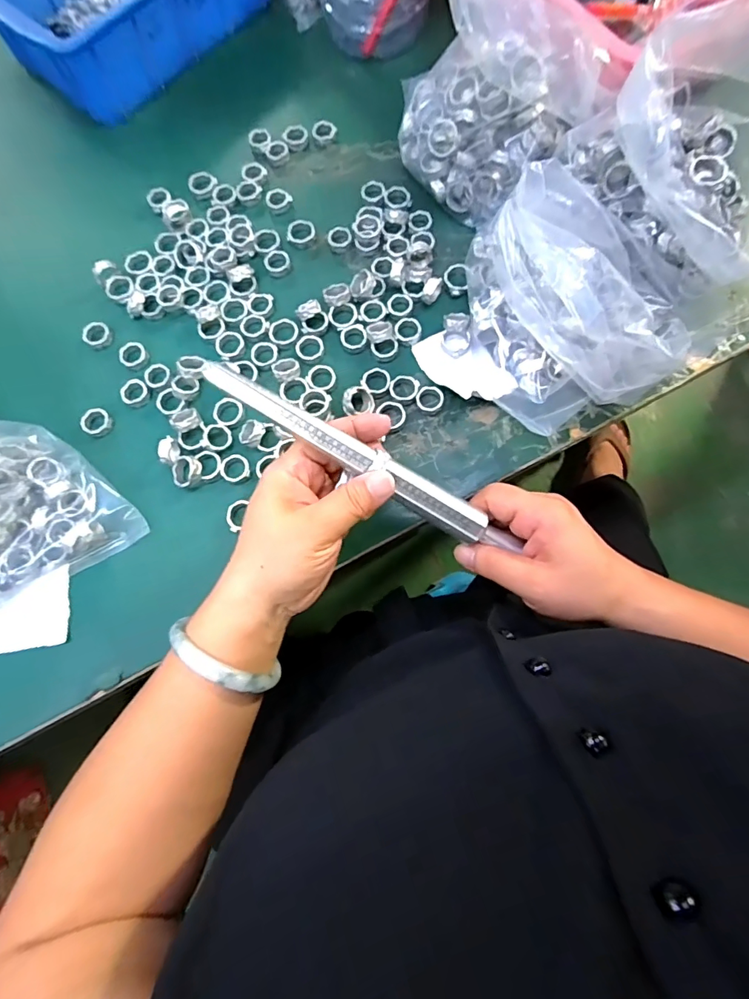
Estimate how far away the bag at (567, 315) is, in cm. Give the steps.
Edges: (526, 166), (668, 378)
Actual span ≈ 18.3 cm
Apparent span = √((668 - 526)² + (378 - 166)²) = 255 px
Focal length ≈ 470 px
Distance = focal length · actual span / apparent span = 470 · 18.3 / 255 = 33.7 cm
